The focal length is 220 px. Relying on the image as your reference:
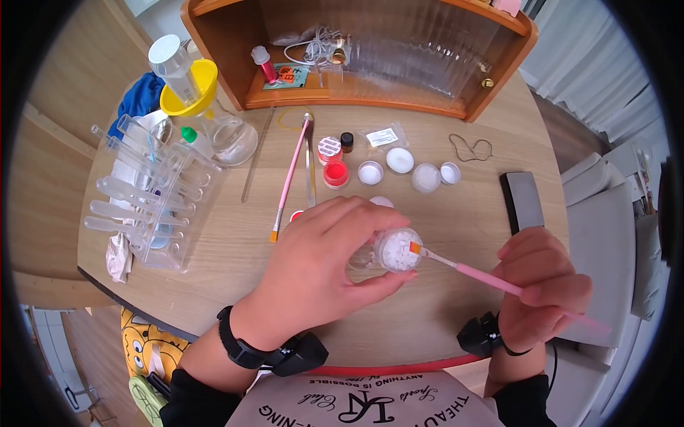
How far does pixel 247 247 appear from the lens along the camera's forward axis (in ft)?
0.810

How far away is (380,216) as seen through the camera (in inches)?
5.41

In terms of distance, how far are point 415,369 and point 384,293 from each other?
0.545 feet

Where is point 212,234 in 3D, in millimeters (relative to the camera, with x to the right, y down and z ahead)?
(-167, 28, 250)

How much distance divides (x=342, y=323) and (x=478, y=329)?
0.154m

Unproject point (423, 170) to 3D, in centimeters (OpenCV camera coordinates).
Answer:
(10.0, -5.1, 24.9)

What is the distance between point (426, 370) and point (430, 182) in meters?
0.238

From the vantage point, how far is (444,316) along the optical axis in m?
0.223

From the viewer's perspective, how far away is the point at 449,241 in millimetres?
244

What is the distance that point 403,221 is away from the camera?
15.1 cm

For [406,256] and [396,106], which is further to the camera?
[396,106]

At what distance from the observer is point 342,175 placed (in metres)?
0.247

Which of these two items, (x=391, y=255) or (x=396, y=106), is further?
(x=396, y=106)

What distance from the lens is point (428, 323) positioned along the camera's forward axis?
223 millimetres

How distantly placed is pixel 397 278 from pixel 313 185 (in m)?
0.157

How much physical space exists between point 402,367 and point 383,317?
2.99 inches

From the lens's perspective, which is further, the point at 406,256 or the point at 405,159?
the point at 405,159

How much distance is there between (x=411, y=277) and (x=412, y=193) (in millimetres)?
135

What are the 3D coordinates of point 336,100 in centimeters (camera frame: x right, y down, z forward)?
(-0.7, -15.5, 27.6)

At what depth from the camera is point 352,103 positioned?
0.280m

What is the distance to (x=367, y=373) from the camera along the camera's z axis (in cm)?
21.3
